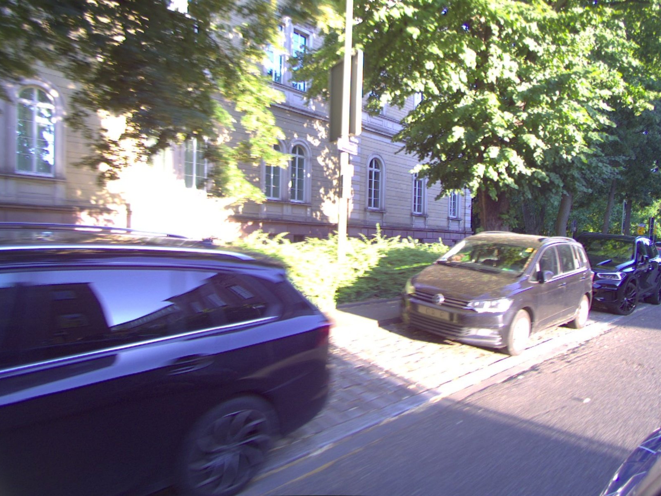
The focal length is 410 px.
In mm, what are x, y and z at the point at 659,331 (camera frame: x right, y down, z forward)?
(5864, 1429, 7440)

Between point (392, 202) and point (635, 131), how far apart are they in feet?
45.0

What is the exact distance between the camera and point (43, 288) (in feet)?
6.05

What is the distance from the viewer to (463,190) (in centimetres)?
1326

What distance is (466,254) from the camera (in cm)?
707

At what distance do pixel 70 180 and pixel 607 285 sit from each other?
697 inches

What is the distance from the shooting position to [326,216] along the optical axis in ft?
82.3

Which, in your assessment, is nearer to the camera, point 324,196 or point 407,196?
point 324,196

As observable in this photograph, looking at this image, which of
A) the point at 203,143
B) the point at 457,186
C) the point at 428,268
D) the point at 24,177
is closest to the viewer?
the point at 428,268

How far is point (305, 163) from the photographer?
78.8 ft

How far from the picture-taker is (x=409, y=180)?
2993 cm

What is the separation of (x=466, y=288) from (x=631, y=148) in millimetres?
18521

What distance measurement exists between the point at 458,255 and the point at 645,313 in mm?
5674

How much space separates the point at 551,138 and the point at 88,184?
16.6 metres

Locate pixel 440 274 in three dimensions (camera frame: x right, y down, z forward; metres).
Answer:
(1.67, 0.38, 6.25)

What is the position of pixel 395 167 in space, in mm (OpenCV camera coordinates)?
(4521, -5425, 28720)

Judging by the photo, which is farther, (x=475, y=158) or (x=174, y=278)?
(x=475, y=158)

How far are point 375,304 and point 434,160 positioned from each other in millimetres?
9326

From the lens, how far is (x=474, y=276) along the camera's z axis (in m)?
5.92

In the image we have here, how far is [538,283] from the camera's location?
236 inches

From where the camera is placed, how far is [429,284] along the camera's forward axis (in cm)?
612

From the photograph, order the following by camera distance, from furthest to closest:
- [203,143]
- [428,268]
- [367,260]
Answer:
[367,260], [203,143], [428,268]

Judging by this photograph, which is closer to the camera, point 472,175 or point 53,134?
point 472,175
